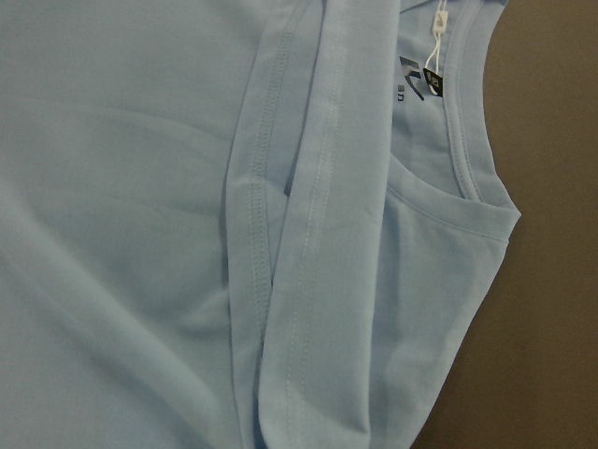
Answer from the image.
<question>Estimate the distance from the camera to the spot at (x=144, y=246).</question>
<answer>22.4 centimetres</answer>
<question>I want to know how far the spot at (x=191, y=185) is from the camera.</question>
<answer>23.7 centimetres</answer>
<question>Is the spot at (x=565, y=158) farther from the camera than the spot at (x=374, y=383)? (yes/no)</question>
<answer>yes</answer>
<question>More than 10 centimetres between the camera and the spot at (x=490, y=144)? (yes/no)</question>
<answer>yes</answer>
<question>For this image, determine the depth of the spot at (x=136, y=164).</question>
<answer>24.2 centimetres</answer>
